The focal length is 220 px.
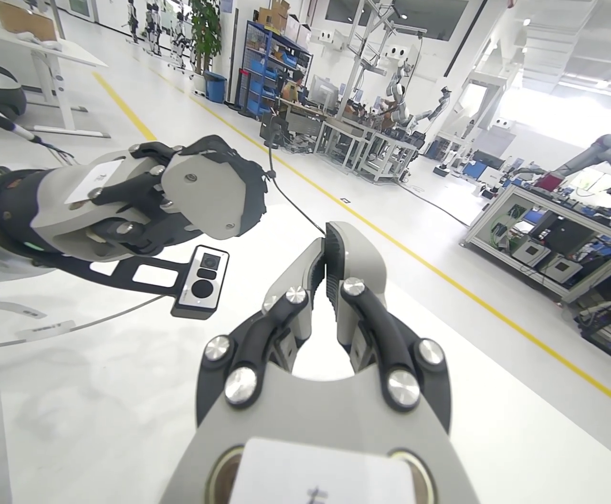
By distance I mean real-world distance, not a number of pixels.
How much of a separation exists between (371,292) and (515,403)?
55.9cm

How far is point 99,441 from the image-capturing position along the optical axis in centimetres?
20.3

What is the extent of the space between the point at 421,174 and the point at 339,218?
14.101 ft

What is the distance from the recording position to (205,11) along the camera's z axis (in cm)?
399.6

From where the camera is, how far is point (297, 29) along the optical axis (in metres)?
4.21

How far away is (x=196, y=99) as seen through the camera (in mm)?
4299

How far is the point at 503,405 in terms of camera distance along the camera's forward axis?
39.2cm

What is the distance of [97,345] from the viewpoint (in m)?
0.26

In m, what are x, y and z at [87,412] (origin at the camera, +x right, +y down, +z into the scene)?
(-0.242, 0.181, 0.215)

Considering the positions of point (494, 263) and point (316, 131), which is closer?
point (494, 263)

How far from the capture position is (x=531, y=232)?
8.875 ft

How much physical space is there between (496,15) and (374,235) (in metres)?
5.53

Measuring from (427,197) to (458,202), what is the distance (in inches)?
36.06

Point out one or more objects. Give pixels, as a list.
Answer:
- zip tie (296, 205)

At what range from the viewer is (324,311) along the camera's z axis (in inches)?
16.82

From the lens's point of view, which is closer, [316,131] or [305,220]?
[305,220]

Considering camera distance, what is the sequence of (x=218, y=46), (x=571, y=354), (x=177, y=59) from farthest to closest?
(x=177, y=59) → (x=218, y=46) → (x=571, y=354)

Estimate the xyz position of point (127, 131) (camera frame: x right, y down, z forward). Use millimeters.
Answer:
(-2079, -1103, 2247)
